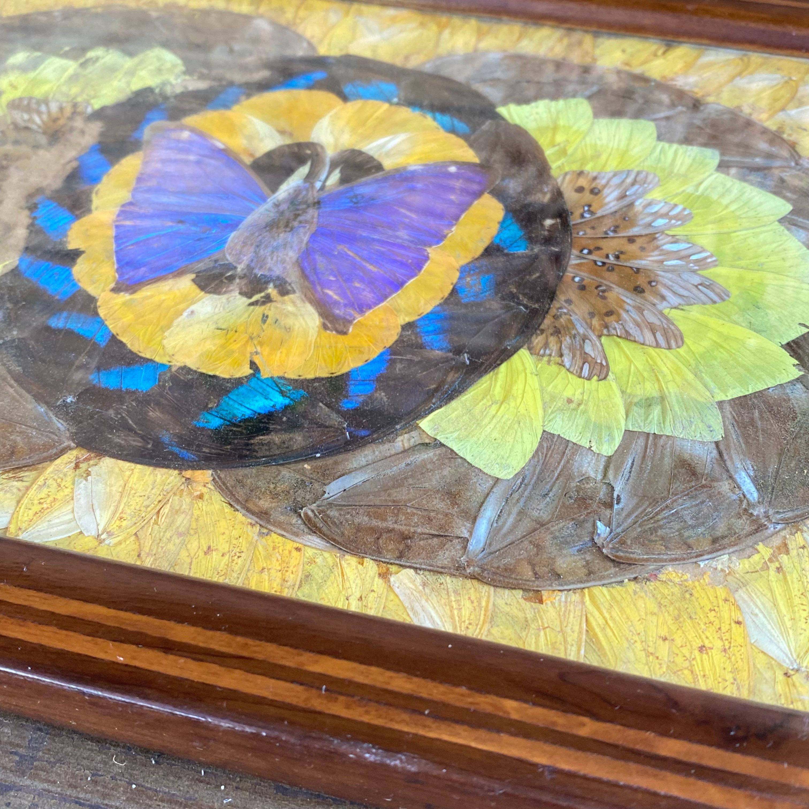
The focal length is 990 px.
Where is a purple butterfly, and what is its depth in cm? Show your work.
Position in the image: (285, 225)
Edge pixels: (117, 215), (447, 231)
Size in pixels = √((447 − 117)² + (231 − 215)²) = 330 px
Real size ≈ 8.7 cm
Depth = focal length × real size ÷ size in pixels = 990 × 8.7 ÷ 330 = 26.1 cm
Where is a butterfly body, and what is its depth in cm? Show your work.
Position in the image: (274, 242)
Edge pixels: (246, 295), (306, 182)
Size in pixels = √((306 − 246)² + (295 − 182)²) = 128 px
Real size ≈ 3.3 cm
Depth = focal length × real size ÷ size in pixels = 990 × 3.3 ÷ 128 = 25.5 cm
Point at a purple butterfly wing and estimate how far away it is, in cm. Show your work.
Position in the image: (384, 234)
Edge pixels: (313, 292), (470, 163)
Size in pixels = √((470 − 313)² + (292 − 163)²) = 203 px
Real size ≈ 5.3 cm
Depth = focal length × real size ÷ size in pixels = 990 × 5.3 ÷ 203 = 25.8 cm
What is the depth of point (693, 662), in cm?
20.4
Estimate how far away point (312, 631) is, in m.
0.207
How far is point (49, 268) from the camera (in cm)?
25.4
